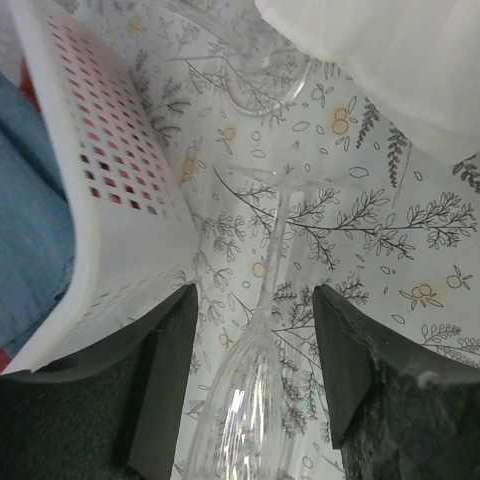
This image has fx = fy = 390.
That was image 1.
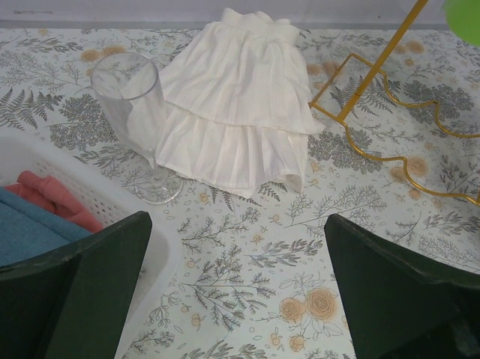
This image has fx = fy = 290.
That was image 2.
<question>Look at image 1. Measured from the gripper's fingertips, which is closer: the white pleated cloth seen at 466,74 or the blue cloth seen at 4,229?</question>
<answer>white pleated cloth</answer>
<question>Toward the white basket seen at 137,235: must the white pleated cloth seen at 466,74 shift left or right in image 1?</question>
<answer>left</answer>
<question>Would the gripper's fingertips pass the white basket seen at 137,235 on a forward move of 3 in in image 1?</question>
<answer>yes</answer>
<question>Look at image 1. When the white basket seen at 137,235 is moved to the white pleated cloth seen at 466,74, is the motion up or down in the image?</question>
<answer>up</answer>
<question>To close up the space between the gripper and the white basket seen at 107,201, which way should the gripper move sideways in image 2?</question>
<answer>left</answer>
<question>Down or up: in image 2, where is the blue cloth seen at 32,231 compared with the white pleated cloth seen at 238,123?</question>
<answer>down</answer>
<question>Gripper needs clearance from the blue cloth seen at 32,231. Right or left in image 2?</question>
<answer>right</answer>
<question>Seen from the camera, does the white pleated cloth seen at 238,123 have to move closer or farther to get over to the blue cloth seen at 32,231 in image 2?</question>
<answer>closer</answer>
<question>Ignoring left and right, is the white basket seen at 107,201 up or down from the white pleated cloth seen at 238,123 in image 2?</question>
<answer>down</answer>
